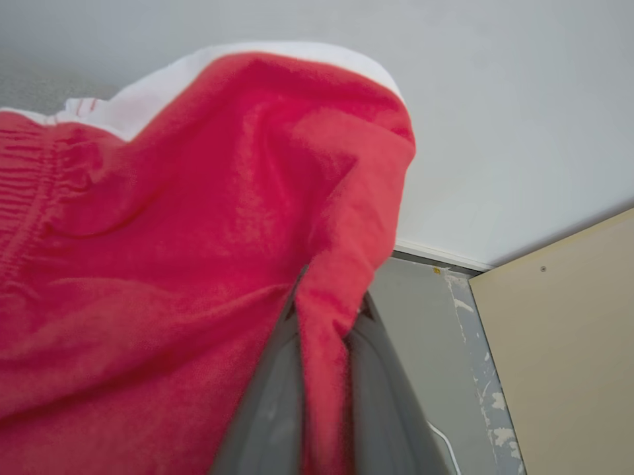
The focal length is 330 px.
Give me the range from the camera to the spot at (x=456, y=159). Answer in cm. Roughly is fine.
The spot at (x=456, y=159) appears at a camera distance of 49 centimeters.

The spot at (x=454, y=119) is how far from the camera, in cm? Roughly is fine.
From where the picture was taken, the spot at (x=454, y=119) is about 43 centimeters away.

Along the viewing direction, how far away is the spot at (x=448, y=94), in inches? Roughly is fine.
Relative to the camera, the spot at (x=448, y=94) sits at a depth of 16 inches.

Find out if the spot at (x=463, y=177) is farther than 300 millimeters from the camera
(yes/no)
Yes

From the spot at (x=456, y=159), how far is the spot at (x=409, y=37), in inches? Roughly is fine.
Straight-line distance, the spot at (x=456, y=159) to the spot at (x=409, y=37): 8 inches.

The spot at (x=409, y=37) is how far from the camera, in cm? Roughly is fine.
In this image, the depth of the spot at (x=409, y=37) is roughly 35 centimeters.

